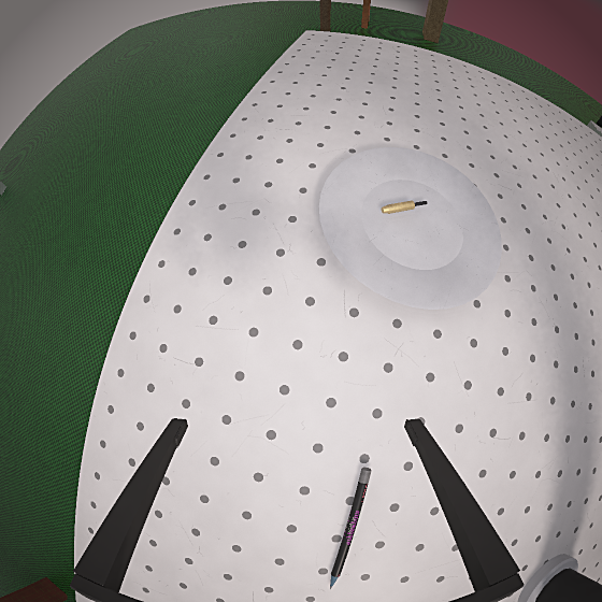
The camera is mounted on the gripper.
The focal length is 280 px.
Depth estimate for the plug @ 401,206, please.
About 260mm from the camera.
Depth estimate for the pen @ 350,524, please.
About 177mm from the camera.
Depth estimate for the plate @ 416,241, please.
About 257mm from the camera.
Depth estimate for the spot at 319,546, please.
About 177mm from the camera.
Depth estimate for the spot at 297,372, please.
About 228mm from the camera.
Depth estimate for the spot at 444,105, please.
About 341mm from the camera.
